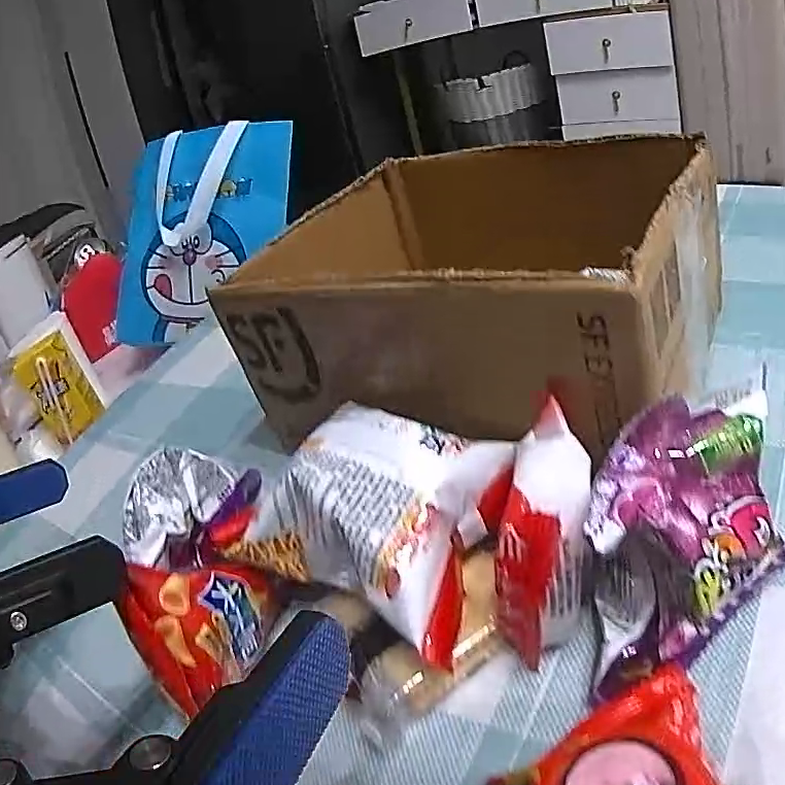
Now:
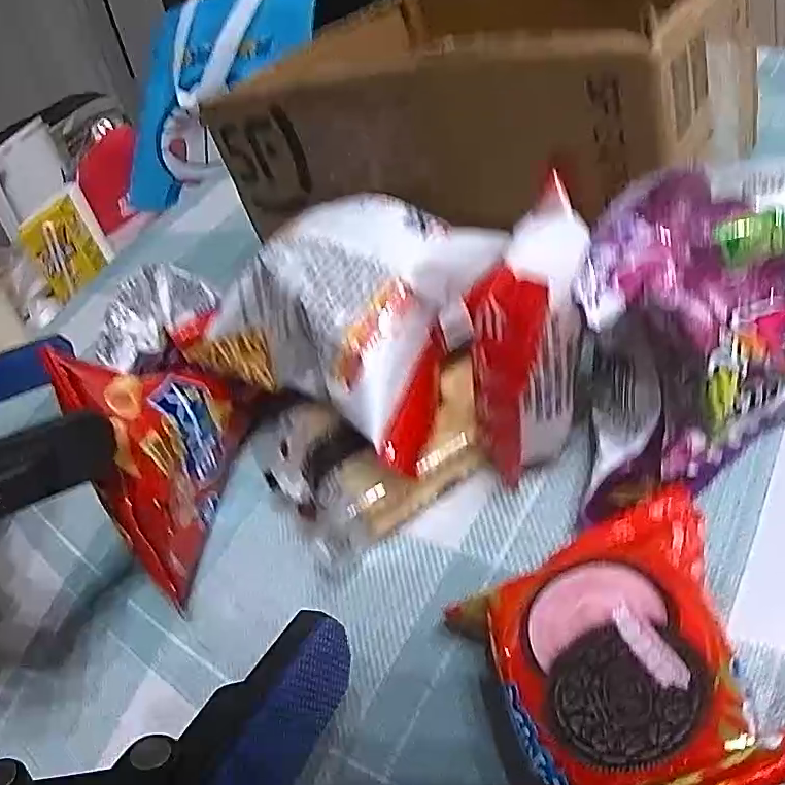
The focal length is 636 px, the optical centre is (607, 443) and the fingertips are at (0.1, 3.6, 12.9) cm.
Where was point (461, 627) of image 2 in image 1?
out of view
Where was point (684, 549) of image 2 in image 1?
[684, 720]
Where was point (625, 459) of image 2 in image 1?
[628, 644]
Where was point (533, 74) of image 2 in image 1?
[527, 304]
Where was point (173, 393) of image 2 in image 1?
[218, 589]
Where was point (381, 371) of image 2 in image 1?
[416, 584]
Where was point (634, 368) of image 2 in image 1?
[630, 566]
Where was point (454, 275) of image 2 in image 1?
[469, 488]
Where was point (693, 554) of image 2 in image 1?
[691, 723]
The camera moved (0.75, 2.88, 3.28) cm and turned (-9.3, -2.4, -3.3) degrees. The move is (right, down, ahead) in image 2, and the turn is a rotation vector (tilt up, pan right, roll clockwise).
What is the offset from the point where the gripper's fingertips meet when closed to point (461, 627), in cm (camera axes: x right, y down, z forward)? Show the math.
Same point in image 1: out of view, so can't triangulate
Depth by eye ≈ 16.0 cm
Right of the camera ≈ -3.9 cm
Down from the camera ≈ 4.9 cm
From the fingertips = (right, down, depth) - fingertips = (-3.9, 4.9, 16.0) - (0.1, 3.6, 12.9) = (-4.0, 1.3, 3.1) cm
If I closed now, would that point be between the fingertips? no
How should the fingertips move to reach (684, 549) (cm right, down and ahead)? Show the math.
Same point in image 1: (684, 720)
Lens distortion: too large to triangulate
Depth by eye ≈ 14.9 cm
Right of the camera = (x - centre x) * depth / focal length = (684 - 607) * 14.9 / 636 = 1.8 cm
Down from the camera = (y - centre y) * depth / focal length = (549 - 443) * 14.9 / 636 = 2.5 cm
From the fingertips = (right, down, depth) - fingertips = (1.8, 2.5, 14.9) - (0.1, 3.6, 12.9) = (1.7, -1.1, 2.0) cm
If I closed now, would that point be between the fingertips? no
